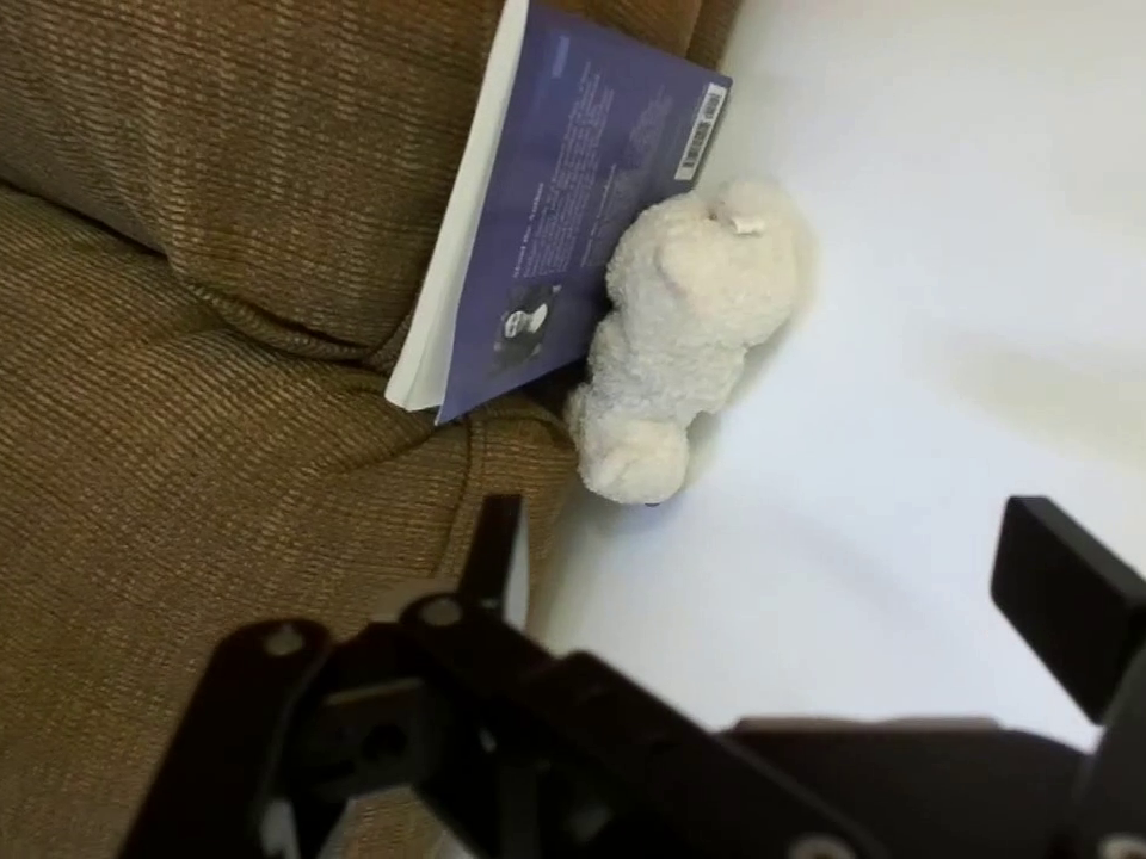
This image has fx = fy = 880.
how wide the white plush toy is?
7.7 cm
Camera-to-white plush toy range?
40.4 cm
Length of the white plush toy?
17.4 cm
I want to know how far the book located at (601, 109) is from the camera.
35.7 cm
